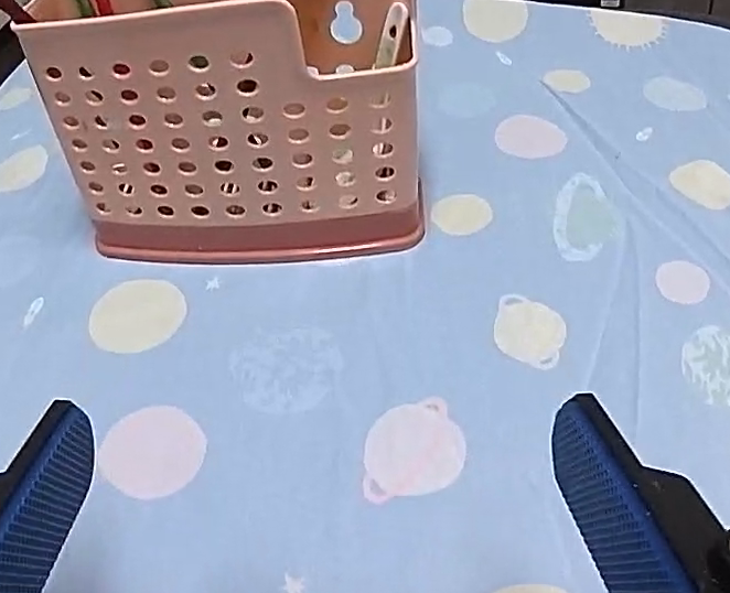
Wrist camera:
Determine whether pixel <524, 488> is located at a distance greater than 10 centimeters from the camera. yes
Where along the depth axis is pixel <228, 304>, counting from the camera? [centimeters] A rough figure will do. roughly 33 centimeters
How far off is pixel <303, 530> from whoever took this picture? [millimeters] roughly 254 millimeters
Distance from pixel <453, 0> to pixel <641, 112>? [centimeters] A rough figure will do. roughly 18 centimeters
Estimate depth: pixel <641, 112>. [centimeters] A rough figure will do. roughly 42 centimeters
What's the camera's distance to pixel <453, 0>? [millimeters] roughly 501 millimeters
